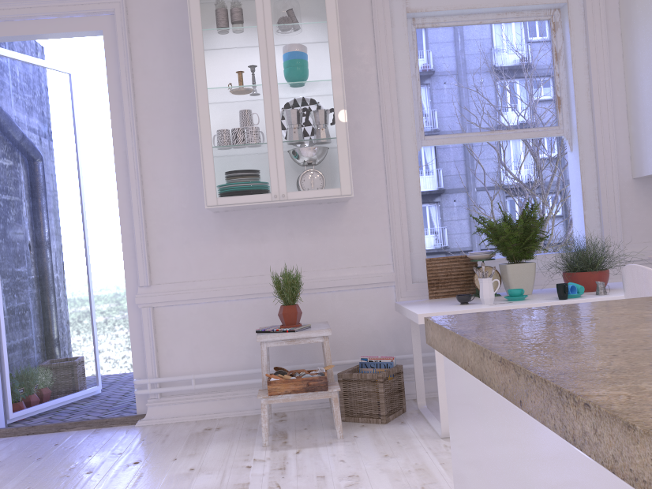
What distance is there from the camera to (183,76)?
4.24 m

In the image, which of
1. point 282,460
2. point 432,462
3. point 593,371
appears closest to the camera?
point 593,371

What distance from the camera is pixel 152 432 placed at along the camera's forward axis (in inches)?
156

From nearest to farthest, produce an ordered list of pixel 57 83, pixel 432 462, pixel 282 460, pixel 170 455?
pixel 432 462
pixel 282 460
pixel 170 455
pixel 57 83

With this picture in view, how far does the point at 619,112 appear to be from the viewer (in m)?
4.38

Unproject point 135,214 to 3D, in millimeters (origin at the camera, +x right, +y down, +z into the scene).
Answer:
(-1140, -177, 4204)

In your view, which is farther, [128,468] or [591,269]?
[591,269]

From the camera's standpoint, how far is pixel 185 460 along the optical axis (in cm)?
337

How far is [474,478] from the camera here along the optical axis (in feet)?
2.99

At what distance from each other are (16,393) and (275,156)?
2.32 m

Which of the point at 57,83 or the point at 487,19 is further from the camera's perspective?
the point at 57,83

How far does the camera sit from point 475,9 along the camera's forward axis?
14.4 ft

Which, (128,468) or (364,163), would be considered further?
(364,163)

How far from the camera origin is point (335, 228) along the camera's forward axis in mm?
4283

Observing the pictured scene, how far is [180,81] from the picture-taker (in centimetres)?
424

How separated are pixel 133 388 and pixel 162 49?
103 inches

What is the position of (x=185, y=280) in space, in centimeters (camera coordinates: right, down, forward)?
(-85, 22, 423)

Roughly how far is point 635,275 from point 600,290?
141 centimetres

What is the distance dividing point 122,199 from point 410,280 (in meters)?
1.82

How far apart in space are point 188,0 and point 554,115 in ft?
7.78

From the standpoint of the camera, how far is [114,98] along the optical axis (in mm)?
4267

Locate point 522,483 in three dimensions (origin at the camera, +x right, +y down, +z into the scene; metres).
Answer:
(0.20, 0.25, 0.71)

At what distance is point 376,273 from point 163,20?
199 centimetres
